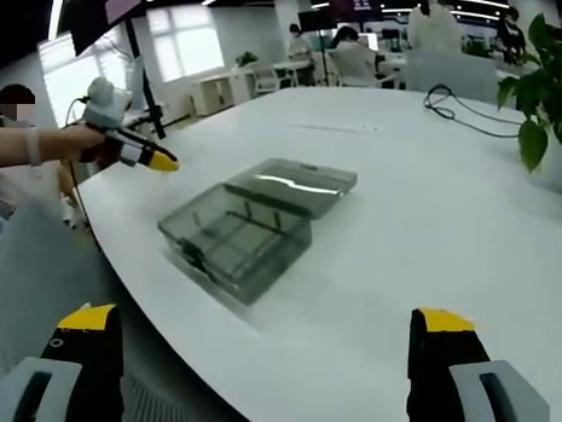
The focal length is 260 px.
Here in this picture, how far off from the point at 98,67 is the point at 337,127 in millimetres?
4909

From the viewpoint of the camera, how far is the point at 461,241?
0.254 m

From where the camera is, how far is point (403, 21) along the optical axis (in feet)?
13.708

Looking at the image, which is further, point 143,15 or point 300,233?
point 143,15

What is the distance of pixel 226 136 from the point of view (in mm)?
733

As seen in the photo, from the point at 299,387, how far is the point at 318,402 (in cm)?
2.1

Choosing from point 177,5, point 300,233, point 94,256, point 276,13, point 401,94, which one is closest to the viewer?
point 300,233

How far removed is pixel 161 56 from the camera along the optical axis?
3.953m

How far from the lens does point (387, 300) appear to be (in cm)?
22.0

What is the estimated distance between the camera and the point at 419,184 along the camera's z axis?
366 mm

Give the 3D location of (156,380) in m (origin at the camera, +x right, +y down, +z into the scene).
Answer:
(-0.105, 0.150, 0.168)

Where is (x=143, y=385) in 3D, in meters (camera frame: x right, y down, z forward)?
(-0.109, 0.145, 0.151)

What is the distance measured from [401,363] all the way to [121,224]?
18.77 inches

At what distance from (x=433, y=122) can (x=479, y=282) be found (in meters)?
0.541

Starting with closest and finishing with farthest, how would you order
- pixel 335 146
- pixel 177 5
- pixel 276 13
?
pixel 335 146
pixel 177 5
pixel 276 13

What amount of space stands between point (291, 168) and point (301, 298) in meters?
0.236

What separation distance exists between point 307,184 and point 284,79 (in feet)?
11.893

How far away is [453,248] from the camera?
0.816 feet

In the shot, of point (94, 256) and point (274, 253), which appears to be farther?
point (94, 256)

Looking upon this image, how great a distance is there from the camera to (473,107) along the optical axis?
686 mm

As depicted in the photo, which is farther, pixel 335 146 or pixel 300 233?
pixel 335 146

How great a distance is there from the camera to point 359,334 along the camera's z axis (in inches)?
7.81

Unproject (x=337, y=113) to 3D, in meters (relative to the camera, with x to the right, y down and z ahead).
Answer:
(0.183, -0.308, 0.757)
